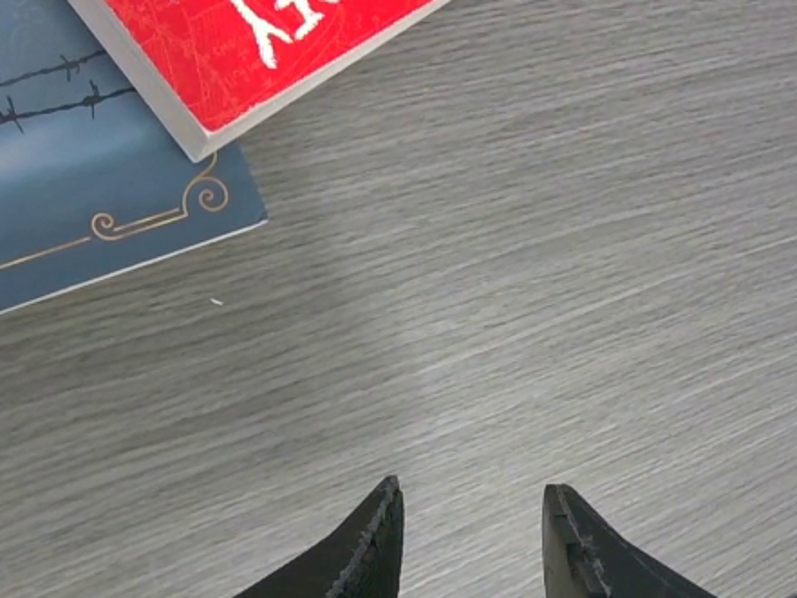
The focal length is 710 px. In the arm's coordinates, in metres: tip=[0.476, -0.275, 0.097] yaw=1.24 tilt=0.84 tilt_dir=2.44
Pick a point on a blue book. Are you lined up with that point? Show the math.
Blue book: at (51, 183)
Spot straight below the gripper: (385, 437)
Gap right in the picture ~ -0.082 m
Gap up in the picture ~ 0.067 m
Picture right, in the arm's axes = (cos(yaw), sin(yaw)) = (cos(1.24), sin(1.24)) = (0.325, 0.946)
Picture up, in the arm's axes = (-sin(yaw), cos(yaw)) = (-0.946, 0.325)
Move = gap right * picture right + gap up * picture up = -0.082 * (0.325, 0.946) + 0.067 * (-0.946, 0.325) = (-0.090, -0.056) m
New position = tip + move = (0.476, -0.275) + (-0.090, -0.056) = (0.386, -0.331) m
Distance to move = sqrt((-0.090)**2 + (-0.056)**2) = 0.106 m
Lined up (within 0.02 m)? 0.106 >= 0.02, so no
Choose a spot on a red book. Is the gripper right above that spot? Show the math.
Red book: at (215, 44)
Spot straight below the gripper: (385, 437)
Gap right in the picture ~ -0.047 m
Gap up in the picture ~ 0.095 m
Picture right, in the arm's axes = (cos(yaw), sin(yaw)) = (cos(1.24), sin(1.24)) = (0.325, 0.946)
Picture up, in the arm's axes = (-sin(yaw), cos(yaw)) = (-0.946, 0.325)
Move = gap right * picture right + gap up * picture up = -0.047 * (0.325, 0.946) + 0.095 * (-0.946, 0.325) = (-0.105, -0.014) m
New position = tip + move = (0.476, -0.275) + (-0.105, -0.014) = (0.371, -0.289) m
Distance to move = sqrt((-0.105)**2 + (-0.014)**2) = 0.106 m
Lined up (within 0.02 m)? 0.106 >= 0.02, so no
